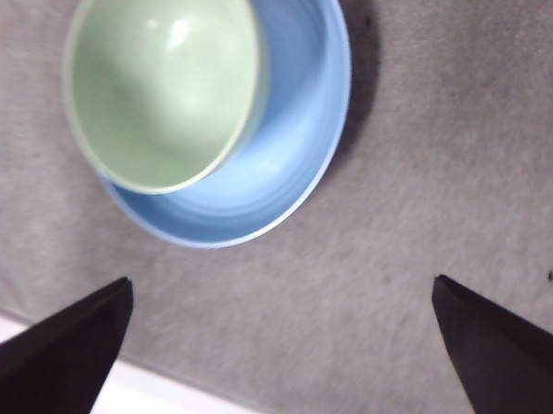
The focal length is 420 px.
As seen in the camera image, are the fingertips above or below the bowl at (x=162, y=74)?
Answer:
below
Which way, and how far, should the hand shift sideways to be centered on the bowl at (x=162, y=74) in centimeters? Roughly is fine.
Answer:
left by 9
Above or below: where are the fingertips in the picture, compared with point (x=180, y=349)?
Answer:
above
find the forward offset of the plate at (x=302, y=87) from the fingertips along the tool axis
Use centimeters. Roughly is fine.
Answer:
16
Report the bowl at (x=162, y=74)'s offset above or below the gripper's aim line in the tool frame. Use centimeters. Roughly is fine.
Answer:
up by 4
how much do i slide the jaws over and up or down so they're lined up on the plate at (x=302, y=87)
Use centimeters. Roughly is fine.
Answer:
right by 1, up by 4
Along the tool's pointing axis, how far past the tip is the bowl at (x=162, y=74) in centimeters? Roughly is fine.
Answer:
21
